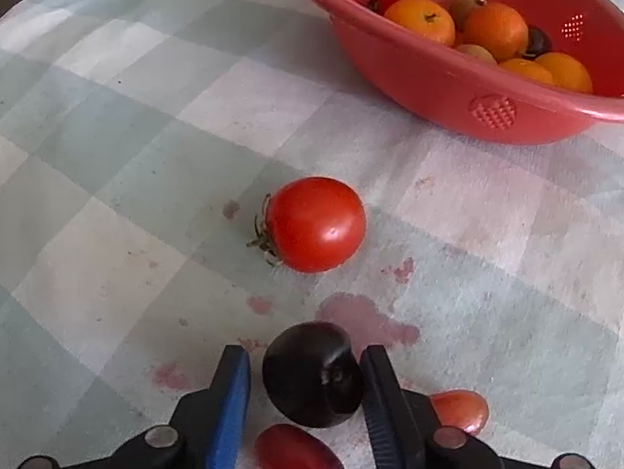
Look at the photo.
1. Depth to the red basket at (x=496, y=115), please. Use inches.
5.7 inches.
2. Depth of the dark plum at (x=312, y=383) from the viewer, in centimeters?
10.7 centimeters.
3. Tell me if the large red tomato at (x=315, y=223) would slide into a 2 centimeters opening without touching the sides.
Nope.
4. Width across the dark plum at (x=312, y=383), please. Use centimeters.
2.7 centimeters.
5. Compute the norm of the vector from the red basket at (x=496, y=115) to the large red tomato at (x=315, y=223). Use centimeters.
8.3 centimeters.
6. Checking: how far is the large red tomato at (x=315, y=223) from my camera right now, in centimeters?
12.8 centimeters.
